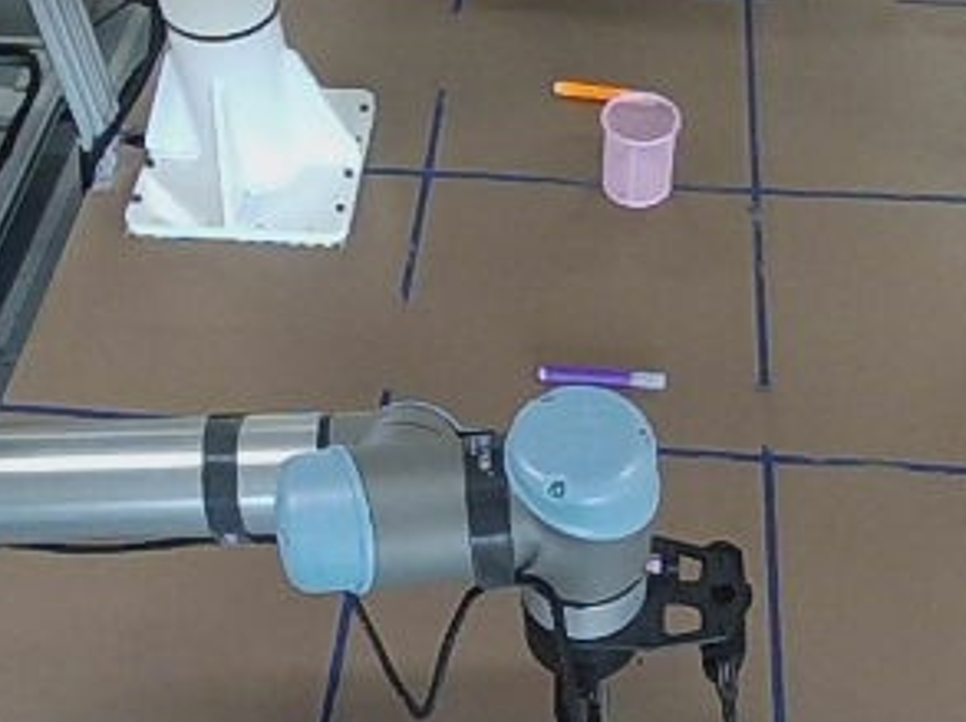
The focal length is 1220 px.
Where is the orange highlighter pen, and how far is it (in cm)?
(562, 87), 157.2 cm
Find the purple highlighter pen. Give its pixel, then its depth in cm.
(641, 377), 129.4 cm
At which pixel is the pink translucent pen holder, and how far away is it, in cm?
(637, 143), 139.5 cm
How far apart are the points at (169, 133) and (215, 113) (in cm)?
14.1
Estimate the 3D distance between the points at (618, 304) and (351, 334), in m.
0.30
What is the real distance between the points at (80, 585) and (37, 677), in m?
0.10
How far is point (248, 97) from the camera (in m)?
1.34
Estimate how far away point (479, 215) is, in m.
1.45
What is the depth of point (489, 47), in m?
1.63
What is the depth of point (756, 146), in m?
1.52
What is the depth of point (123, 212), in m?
1.44
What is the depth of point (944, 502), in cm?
121.4
